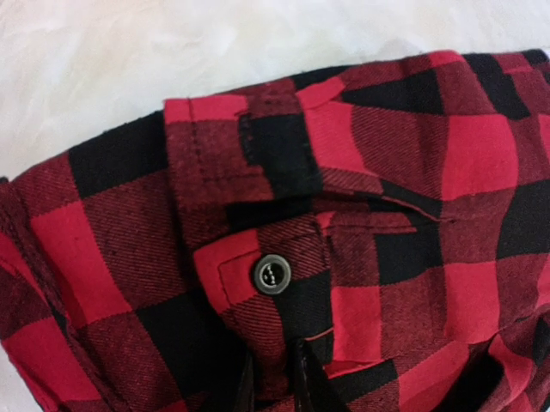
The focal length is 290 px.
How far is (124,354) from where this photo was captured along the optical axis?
7.8cm

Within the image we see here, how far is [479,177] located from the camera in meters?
0.096

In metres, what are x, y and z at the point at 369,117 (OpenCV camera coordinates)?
(0.033, -0.029, 0.094)

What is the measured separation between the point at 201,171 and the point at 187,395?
7.6 centimetres

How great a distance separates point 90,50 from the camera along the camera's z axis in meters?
0.087

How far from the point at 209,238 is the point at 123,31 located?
0.086 meters

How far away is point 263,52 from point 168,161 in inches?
2.21

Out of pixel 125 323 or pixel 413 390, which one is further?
pixel 413 390

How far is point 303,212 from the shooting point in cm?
8.9

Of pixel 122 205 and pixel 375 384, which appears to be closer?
pixel 122 205

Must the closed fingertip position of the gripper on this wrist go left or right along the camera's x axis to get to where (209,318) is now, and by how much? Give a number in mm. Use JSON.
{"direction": "left", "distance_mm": 21}

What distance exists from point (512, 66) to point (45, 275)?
227 mm

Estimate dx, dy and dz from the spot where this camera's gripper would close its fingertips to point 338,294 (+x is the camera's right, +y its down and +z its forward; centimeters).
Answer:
(2.1, -2.1, 0.0)

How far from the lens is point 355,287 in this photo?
9.4cm

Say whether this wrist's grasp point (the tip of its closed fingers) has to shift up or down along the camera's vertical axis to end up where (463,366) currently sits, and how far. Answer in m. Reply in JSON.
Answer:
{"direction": "down", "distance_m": 0.032}

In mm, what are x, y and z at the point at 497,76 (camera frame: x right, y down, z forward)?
(112, -63, 107)

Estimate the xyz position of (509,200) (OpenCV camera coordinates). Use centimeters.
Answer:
(10.5, -0.1, 10.1)

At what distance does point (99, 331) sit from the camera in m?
0.075

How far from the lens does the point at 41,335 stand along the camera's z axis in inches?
2.99

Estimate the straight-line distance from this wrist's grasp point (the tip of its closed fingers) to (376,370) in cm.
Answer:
4.5

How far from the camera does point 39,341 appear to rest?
76mm

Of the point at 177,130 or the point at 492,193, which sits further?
the point at 492,193

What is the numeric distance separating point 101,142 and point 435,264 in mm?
124

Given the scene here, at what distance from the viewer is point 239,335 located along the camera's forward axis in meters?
0.084

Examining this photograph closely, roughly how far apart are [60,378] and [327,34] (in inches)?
6.84
